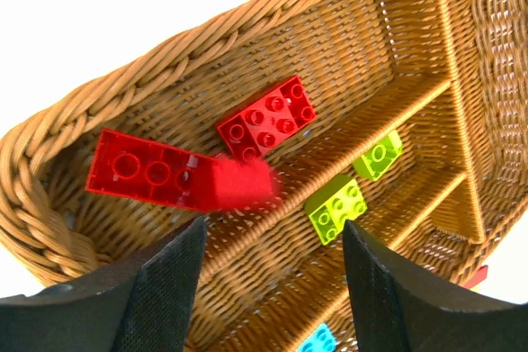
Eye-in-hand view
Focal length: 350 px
[request] Suppose the picture is drawn on a screen starting at its bottom row. Which shows up first, the small cyan brick at (315, 347) or the yellow-green bricks?
[reply] the small cyan brick
[request] To wedge a folded napkin into the gap between the blurred red brick at (241, 185) and the yellow-green bricks, which side of the yellow-green bricks should it go against, from the camera's view: left or right?
[reply] left
[request] If you pan a magnifier downward starting at the photo's top edge, which of the small cyan brick at (315, 347) or the blurred red brick at (241, 185) does it pass over first?
[reply] the blurred red brick
[request] Which way should I push the yellow-green bricks to get it closer to the blurred red brick at (241, 185): right or left, from the camera's view?
[reply] left
[request] Does `assert z(the blurred red brick at (241, 185)) <= z(the small cyan brick at (315, 347))` pass, with z the distance along the camera's optical axis?
[reply] yes
